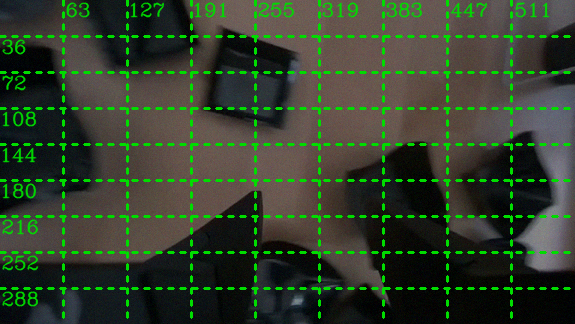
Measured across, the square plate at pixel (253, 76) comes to 5.8 cm.
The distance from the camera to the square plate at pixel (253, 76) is 21.3 cm.
